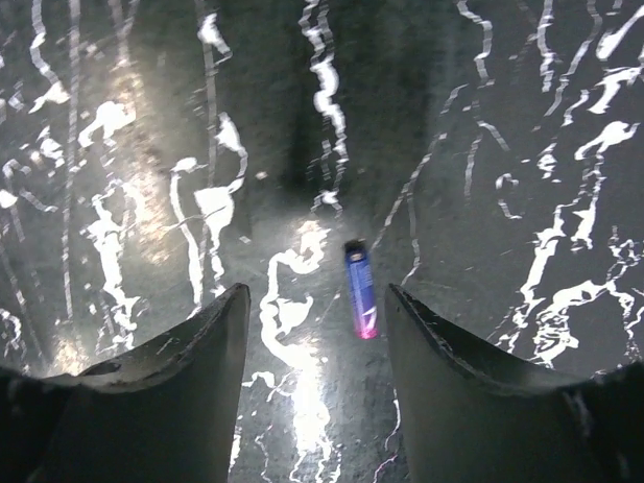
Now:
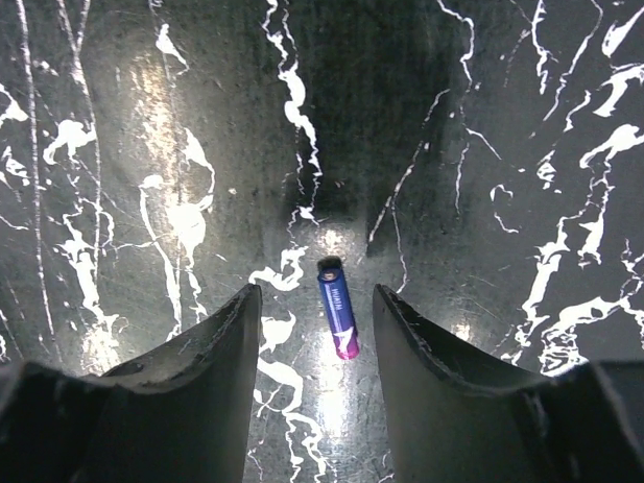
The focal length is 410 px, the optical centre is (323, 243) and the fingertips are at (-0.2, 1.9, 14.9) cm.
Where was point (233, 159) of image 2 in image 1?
[264, 144]
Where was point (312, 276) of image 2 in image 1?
[332, 259]
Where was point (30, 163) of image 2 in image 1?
[66, 144]
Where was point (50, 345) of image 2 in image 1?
[66, 329]
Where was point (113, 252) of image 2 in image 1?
[140, 234]
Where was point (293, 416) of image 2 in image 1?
[303, 400]
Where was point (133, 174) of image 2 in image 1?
[166, 157]
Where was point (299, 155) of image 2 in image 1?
[325, 143]
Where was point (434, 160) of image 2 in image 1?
[449, 149]
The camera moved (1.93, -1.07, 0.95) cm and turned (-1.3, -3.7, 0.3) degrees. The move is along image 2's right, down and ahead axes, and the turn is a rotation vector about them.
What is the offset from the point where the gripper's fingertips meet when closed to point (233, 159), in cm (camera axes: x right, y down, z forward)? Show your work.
In image 1: (264, 144)
Lens distortion: small
Corrected for the turn = (264, 144) rotated by (1.3, 3.7, -0.3) degrees = (290, 135)
Parallax in x = 290 - 233 = 57 px
Pixels from centre = 290 - 323 = -33 px
Depth = (focal length * move right - pixels from centre * move ahead) / parallax = (410 * 1.93 - (-33) * 0.95) / 57 = (791.3 - (-31.35)) / 57 = 822.65 / 57 = 14.4 cm
Right of the camera = (x - centre x) * depth / focal length = (233 - 323) * 14.4 / 410 = -3.2 cm
Down from the camera = (y - centre y) * depth / focal length = (159 - 243) * 14.4 / 410 = -3.0 cm
From the fingertips = (right, down, depth) - fingertips = (-3.2, -3.0, 14.4) - (-0.2, 1.9, 14.9) = (-3.0, -4.9, -0.5) cm
Between the fingers? no
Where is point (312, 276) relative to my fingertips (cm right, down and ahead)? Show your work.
In image 1: (332, 259)
Lens distortion: small
Corrected for the turn = (332, 259) rotated by (1.3, 3.7, -0.3) degrees = (359, 250)
Parallax in x = 359 - 312 = 47 px
Pixels from centre = 359 - 323 = 36 px
Depth = (focal length * move right - pixels from centre * move ahead) / parallax = (410 * 1.93 - 36 * 0.95) / 47 = (791.3 - 34.2) / 47 = 757.1 / 47 = 16.1 cm
Right of the camera = (x - centre x) * depth / focal length = (312 - 323) * 16.1 / 410 = -0.4 cm
Down from the camera = (y - centre y) * depth / focal length = (276 - 243) * 16.1 / 410 = 1.3 cm
From the fingertips = (right, down, depth) - fingertips = (-0.4, 1.3, 16.1) - (-0.2, 1.9, 14.9) = (-0.2, -0.6, 1.2) cm
Between the fingers? maybe
